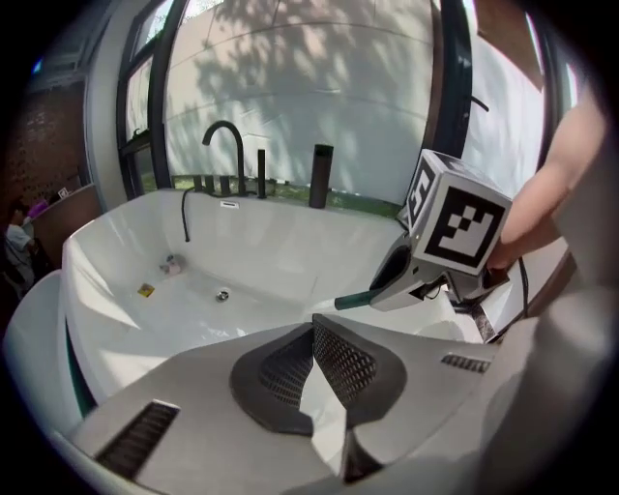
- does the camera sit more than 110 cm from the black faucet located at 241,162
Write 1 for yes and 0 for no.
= 0
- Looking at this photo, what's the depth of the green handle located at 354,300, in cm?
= 20.2
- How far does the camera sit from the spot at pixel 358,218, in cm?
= 49.9
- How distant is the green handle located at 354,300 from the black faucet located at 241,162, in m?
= 0.624
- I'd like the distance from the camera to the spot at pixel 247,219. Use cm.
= 56.8
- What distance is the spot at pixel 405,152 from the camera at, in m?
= 0.487
